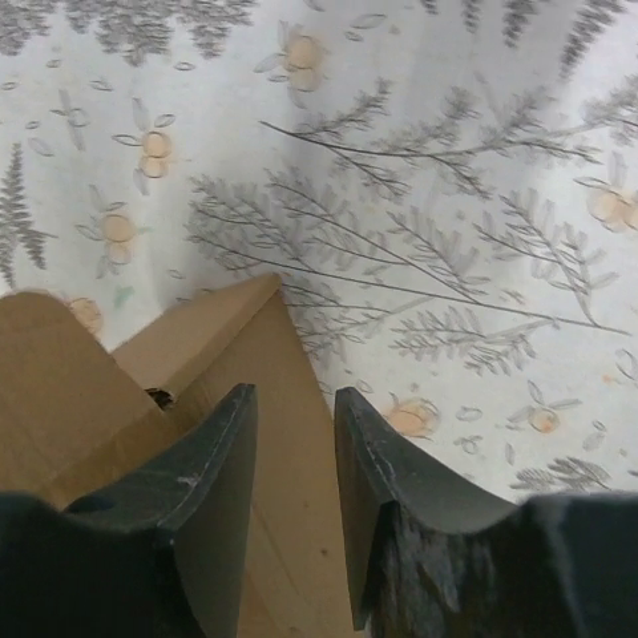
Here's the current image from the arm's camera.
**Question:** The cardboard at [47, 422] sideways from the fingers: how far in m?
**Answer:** left 0.057

